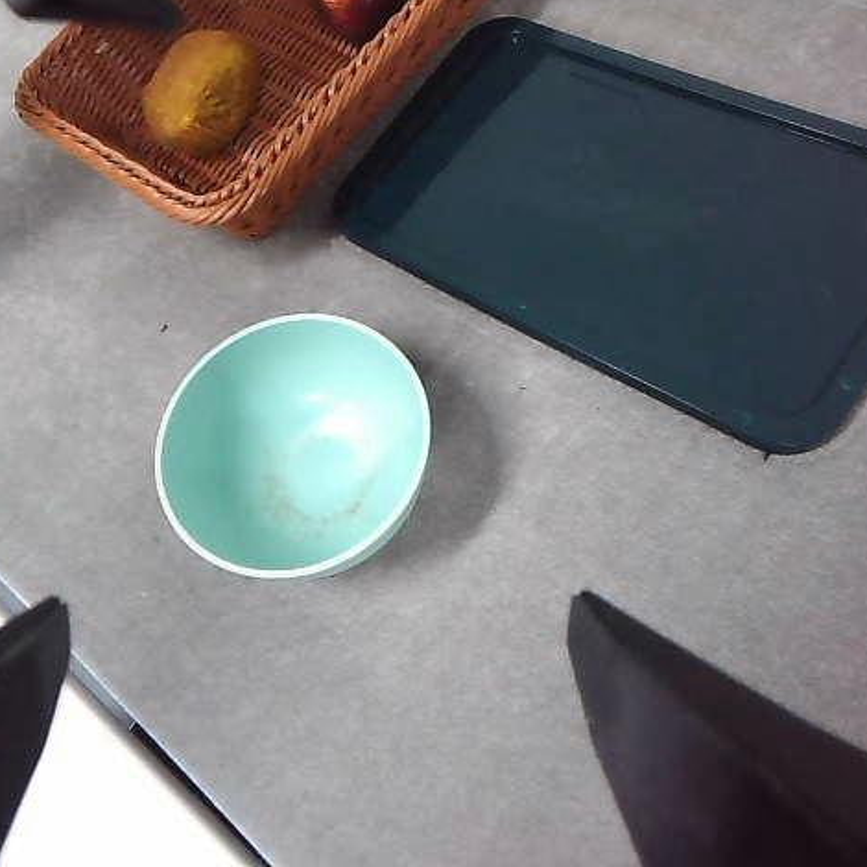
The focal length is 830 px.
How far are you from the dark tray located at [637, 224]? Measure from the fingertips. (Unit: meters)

0.338

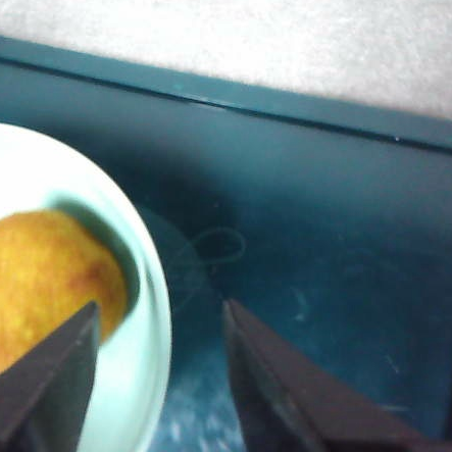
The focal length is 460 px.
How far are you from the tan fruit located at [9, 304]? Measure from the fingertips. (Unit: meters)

0.046

